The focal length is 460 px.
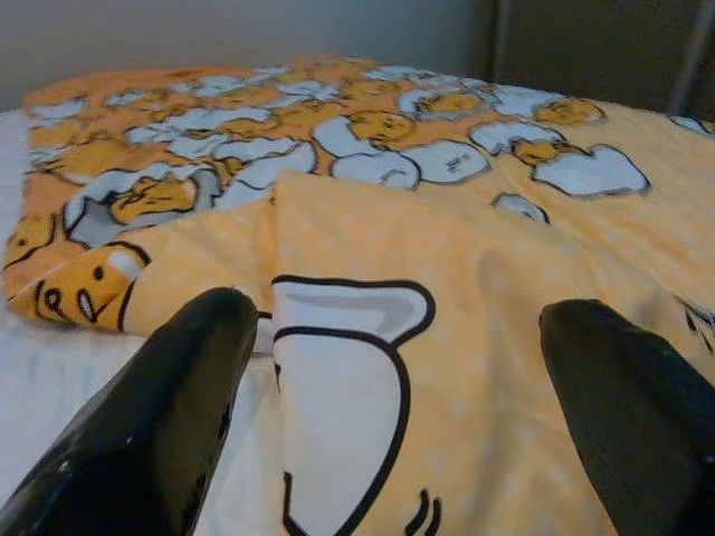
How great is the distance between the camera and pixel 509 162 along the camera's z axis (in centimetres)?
50.9

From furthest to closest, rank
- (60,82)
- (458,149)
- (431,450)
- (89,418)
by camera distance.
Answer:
(60,82), (458,149), (431,450), (89,418)

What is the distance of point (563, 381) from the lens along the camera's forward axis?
3.72 inches

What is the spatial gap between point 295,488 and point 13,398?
20.4cm

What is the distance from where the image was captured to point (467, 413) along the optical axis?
236 millimetres

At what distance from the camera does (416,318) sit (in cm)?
26.3

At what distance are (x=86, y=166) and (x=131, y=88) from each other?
1.414ft

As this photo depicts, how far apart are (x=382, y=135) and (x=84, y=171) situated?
392 millimetres

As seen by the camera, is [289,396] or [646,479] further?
[289,396]

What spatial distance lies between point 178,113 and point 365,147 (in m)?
0.40

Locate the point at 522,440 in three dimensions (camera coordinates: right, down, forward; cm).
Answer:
(8.5, 9.2, 23.7)

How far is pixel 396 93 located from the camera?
0.81 m

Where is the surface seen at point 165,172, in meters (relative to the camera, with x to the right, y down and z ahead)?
(-0.242, -0.118, 0.553)

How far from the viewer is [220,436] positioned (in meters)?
0.08

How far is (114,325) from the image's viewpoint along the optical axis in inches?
12.78

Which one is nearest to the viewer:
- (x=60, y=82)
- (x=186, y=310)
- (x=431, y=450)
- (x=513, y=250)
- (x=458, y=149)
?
(x=186, y=310)

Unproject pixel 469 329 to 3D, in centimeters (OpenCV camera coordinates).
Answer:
(6.2, 3.5, 25.6)

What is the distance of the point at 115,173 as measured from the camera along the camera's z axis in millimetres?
549

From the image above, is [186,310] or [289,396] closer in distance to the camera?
[186,310]

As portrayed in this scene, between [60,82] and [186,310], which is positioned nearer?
[186,310]

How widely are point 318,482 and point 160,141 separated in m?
0.60

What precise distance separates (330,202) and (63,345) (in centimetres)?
22.0

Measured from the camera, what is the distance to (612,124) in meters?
0.60
